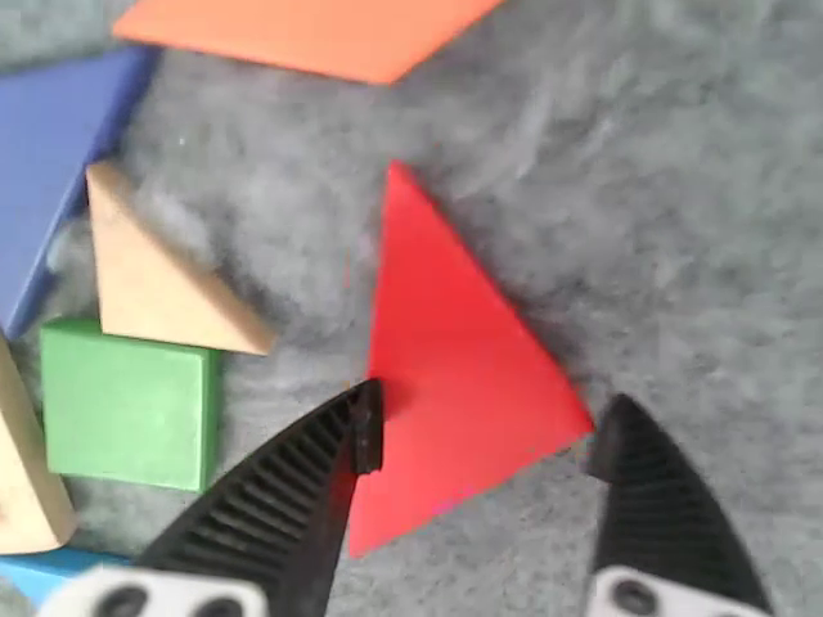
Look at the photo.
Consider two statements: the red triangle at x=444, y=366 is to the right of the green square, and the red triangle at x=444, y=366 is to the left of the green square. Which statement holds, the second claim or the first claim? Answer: the first claim
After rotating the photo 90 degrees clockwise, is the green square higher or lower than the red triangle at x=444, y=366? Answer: higher
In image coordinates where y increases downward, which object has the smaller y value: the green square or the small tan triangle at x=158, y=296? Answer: the small tan triangle
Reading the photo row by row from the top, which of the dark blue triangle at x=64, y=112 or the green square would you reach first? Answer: the dark blue triangle
